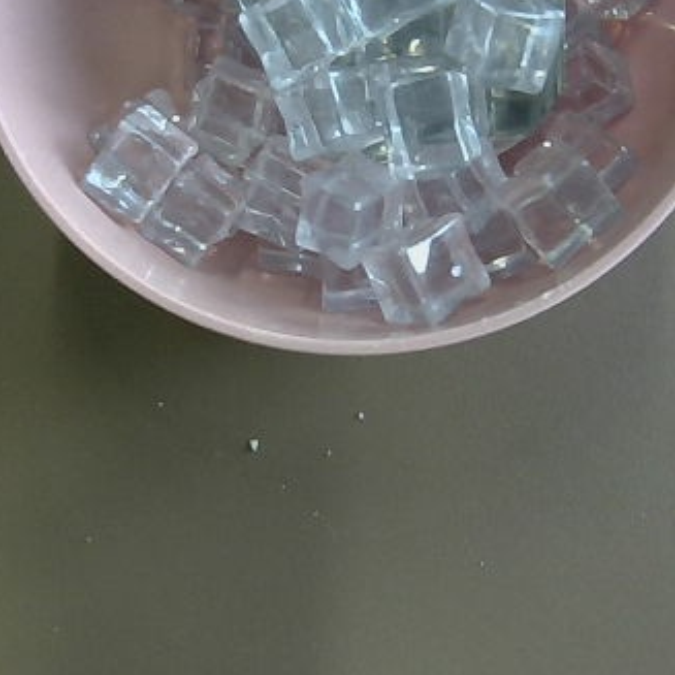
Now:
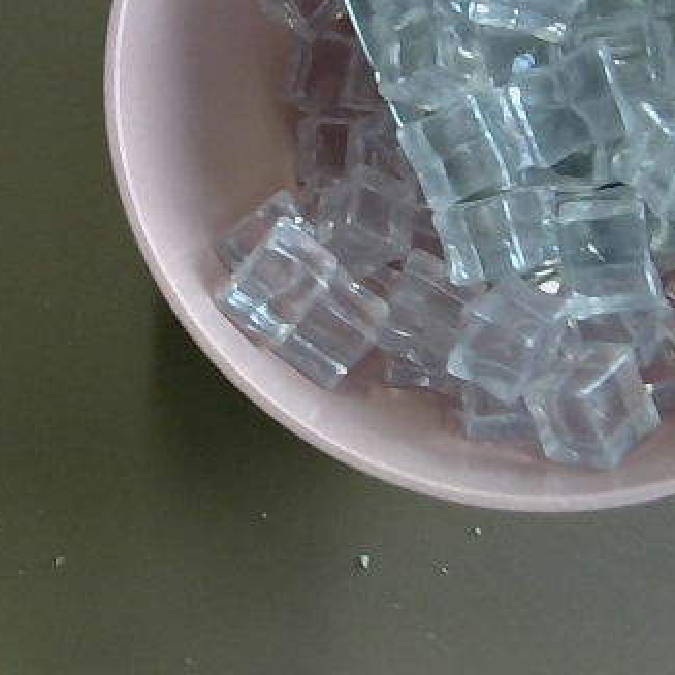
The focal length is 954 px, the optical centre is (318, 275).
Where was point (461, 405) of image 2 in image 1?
[321, 285]
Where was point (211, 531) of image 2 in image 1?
[111, 420]
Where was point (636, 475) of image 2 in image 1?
[453, 323]
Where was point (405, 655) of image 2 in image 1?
[292, 534]
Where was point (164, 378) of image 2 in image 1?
[67, 278]
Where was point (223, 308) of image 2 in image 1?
[91, 193]
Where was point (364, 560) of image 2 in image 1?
[253, 444]
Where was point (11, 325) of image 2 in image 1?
out of view
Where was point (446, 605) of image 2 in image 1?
[331, 487]
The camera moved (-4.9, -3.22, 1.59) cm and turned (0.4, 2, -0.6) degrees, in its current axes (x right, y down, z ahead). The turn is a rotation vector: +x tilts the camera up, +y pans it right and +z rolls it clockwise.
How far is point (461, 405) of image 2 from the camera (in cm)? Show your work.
In image 1: (321, 285)
Lens distortion: small
With the camera's turn undone = (321, 285) rotated by (-0.4, -2, 0.6) degrees = (288, 292)
Shift in x = 288 - 461 = -173 px
Pixels from centre = 288 - 318 = -30 px
Depth = (focal length * move right - pixels from centre * move ahead) / shift = (954 * (-4.9) - (-30) * 1.59) / (-173) = (-4674.6 - (-47.7)) / (-173) = -4626.9 / (-173) = 26.7 cm
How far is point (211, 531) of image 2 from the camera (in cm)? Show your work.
In image 1: (111, 420)
Lens distortion: small
With the camera's turn undone = (111, 420) rotated by (-0.4, -2, 0.6) degrees = (74, 426)
Shift in x = 74 - 211 = -137 px
Pixels from centre = 74 - 318 = -244 px
Depth = (focal length * move right - pixels from centre * move ahead) / shift = (954 * (-4.9) - (-244) * 1.59) / (-137) = (-4674.6 - (-387.96)) / (-137) = -4286.64 / (-137) = 31.3 cm
